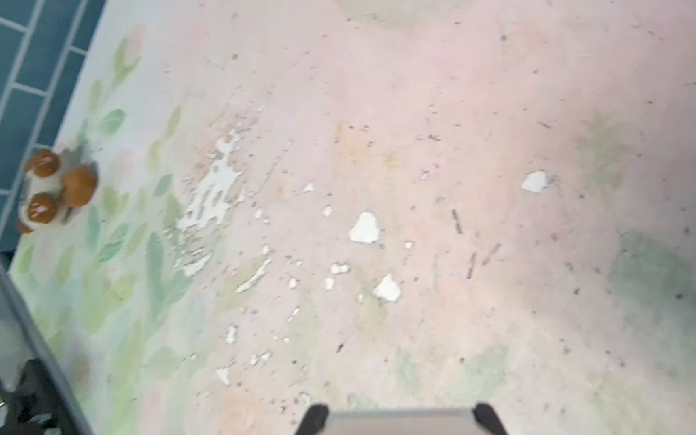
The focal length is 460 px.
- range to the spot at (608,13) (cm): 19.2
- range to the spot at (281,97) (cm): 32.9
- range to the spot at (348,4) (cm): 29.9
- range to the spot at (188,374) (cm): 35.2
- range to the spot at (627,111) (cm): 18.3
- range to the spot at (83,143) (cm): 53.3
